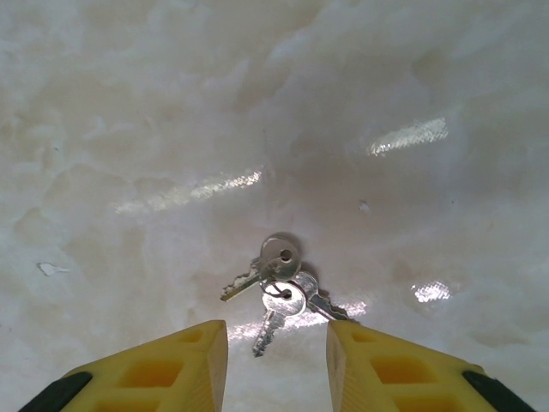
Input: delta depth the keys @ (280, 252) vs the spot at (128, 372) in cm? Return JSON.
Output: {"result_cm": 8.1}
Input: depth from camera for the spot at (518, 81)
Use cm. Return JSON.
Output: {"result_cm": 12.3}
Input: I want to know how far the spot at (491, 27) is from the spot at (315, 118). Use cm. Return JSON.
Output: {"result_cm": 7.0}
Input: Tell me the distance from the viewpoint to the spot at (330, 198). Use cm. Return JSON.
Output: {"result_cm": 14.0}
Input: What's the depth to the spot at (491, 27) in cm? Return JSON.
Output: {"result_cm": 12.1}
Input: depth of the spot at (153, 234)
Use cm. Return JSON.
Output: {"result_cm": 15.4}
